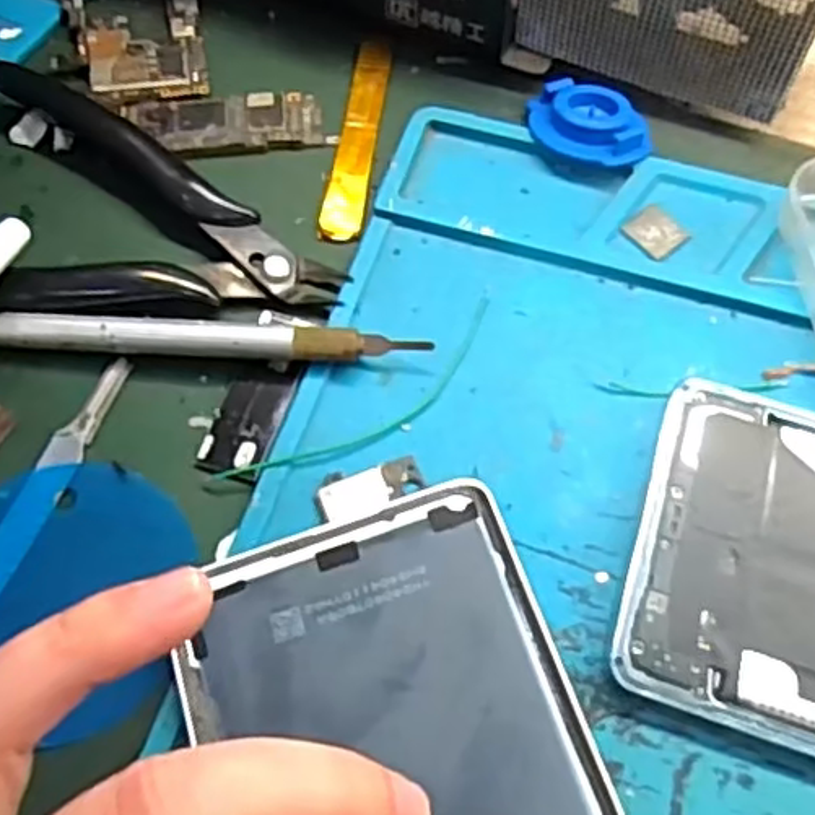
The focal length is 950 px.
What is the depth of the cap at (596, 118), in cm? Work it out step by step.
Endpoints: (525, 111), (652, 142)
Actual span ≈ 3.7 cm
Apparent span = √((652 − 525)² + (142 − 111)²) = 131 px
Distance = focal length × actual span ÷ apparent span = 950 × 3.7 ÷ 131 = 26.8 cm
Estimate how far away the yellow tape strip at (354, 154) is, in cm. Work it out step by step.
Endpoints: (382, 42), (335, 243)
Actual span ≈ 6.0 cm
Apparent span = √((382 − 335)² + (243 − 42)²) = 206 px
Distance = focal length × actual span ÷ apparent span = 950 × 6.0 ÷ 206 = 27.7 cm
